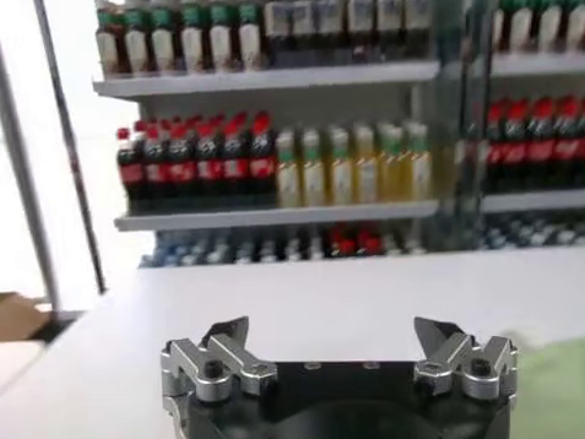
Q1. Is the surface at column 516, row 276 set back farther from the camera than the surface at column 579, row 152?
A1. no

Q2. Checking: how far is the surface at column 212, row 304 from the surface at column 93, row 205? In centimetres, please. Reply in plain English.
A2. Approximately 150.4 centimetres.

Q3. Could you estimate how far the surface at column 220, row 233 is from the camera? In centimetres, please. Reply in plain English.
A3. Close to 134.7 centimetres.

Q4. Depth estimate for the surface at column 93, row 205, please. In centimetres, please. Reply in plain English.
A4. Close to 177.8 centimetres.

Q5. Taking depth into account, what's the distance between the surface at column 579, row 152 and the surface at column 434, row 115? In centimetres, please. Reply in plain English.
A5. Estimated: 41.0 centimetres.

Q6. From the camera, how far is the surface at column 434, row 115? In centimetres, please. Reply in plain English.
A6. Roughly 107.9 centimetres from the viewpoint.

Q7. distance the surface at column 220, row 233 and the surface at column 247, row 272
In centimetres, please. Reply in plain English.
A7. approx 80.3 centimetres

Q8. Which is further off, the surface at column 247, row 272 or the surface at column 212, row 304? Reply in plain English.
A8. Looks like the surface at column 247, row 272.

